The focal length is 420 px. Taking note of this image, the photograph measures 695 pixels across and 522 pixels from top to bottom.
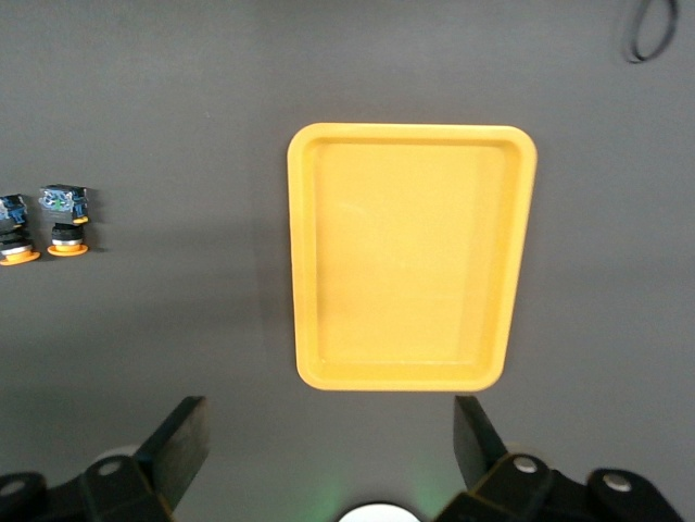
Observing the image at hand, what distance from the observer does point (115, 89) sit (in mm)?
452

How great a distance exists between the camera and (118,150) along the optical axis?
47.5 centimetres

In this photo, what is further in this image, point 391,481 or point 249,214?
point 391,481

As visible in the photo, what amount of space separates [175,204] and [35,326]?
0.27 m

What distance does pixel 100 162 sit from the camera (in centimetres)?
48.0

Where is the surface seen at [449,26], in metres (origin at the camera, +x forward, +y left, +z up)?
(0.428, -0.101, 0.242)

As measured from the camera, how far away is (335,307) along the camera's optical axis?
54.0 centimetres

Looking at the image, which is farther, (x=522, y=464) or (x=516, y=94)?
(x=516, y=94)

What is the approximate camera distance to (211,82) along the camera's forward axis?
1.471ft

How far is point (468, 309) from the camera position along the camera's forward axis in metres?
0.54

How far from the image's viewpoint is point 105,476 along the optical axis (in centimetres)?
10.3

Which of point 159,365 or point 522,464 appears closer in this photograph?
point 522,464

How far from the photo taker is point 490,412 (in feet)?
1.97

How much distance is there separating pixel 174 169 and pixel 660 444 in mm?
777

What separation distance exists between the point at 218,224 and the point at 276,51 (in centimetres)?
20.4

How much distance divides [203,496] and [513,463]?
2.282 feet

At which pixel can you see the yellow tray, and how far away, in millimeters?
(412,257), 515 millimeters

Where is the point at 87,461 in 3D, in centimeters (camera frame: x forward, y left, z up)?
(63.6, 40.2, -30.4)
